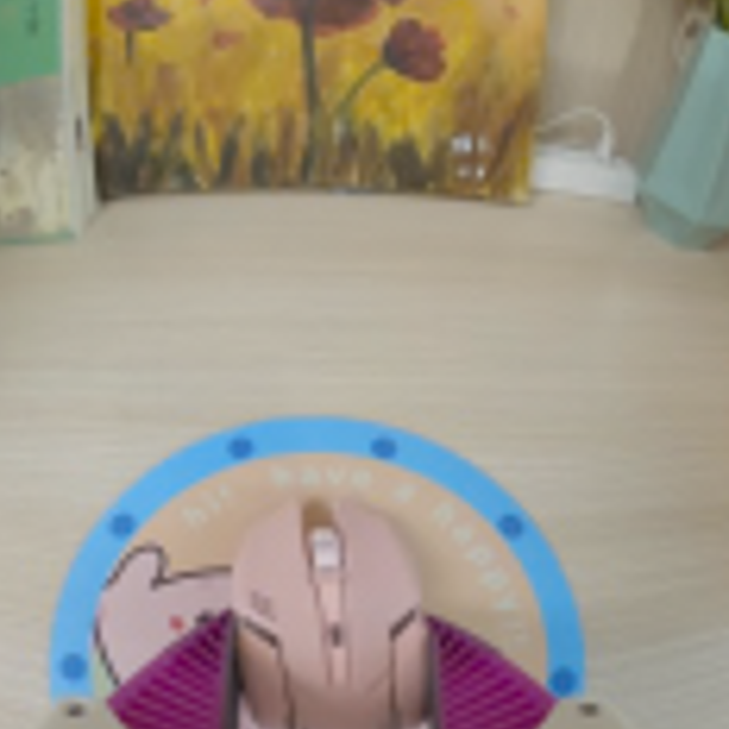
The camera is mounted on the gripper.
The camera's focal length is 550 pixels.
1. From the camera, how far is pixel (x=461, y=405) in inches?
Somewhere near 10.8 in.
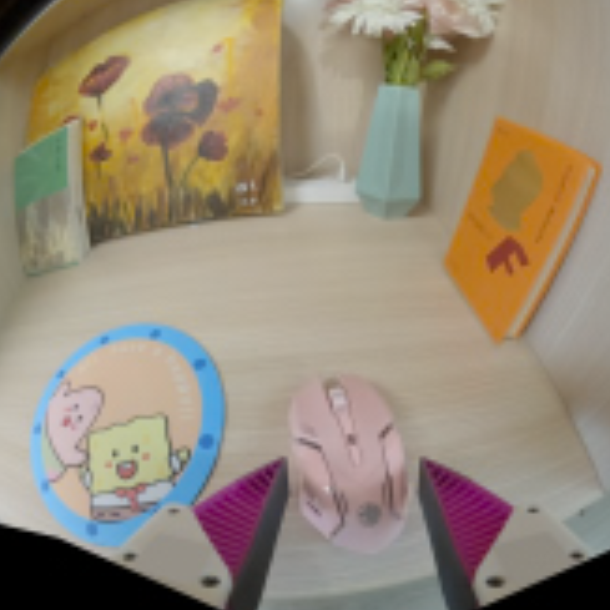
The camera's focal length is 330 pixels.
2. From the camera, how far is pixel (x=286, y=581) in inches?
Somewhere near 5.4 in.
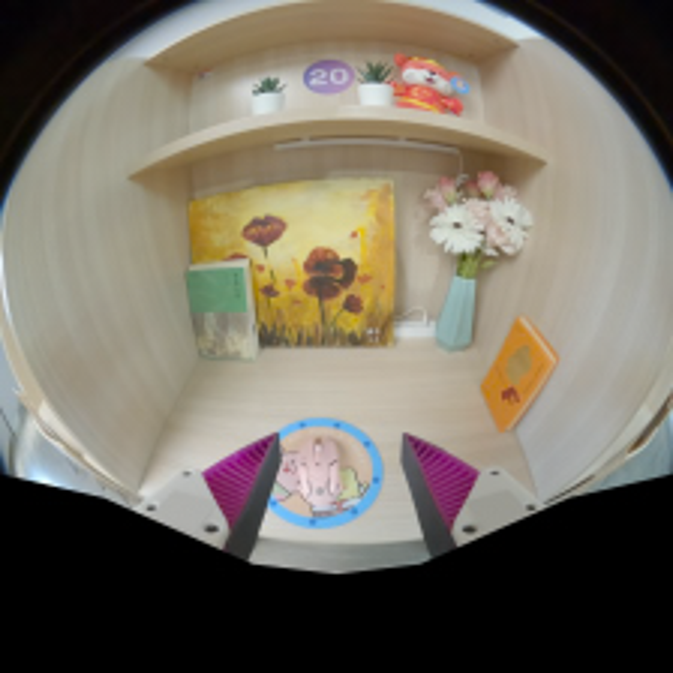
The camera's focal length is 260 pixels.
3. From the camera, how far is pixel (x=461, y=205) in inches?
Somewhere near 17.1 in.
